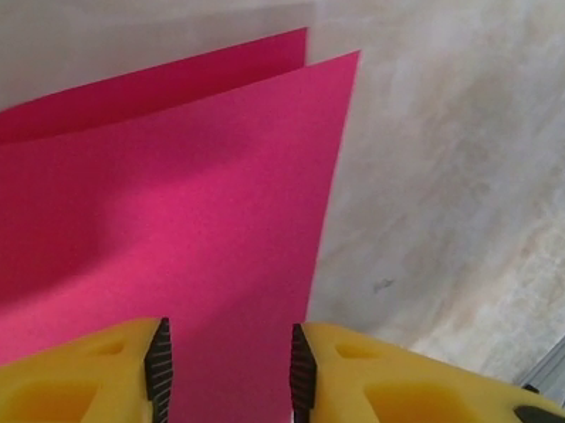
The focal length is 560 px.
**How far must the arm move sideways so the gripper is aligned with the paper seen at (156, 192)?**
Left 1.6 centimeters

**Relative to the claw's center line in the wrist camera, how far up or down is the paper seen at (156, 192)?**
Up 0.9 centimeters

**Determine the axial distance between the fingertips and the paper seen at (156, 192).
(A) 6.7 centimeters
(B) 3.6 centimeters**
B

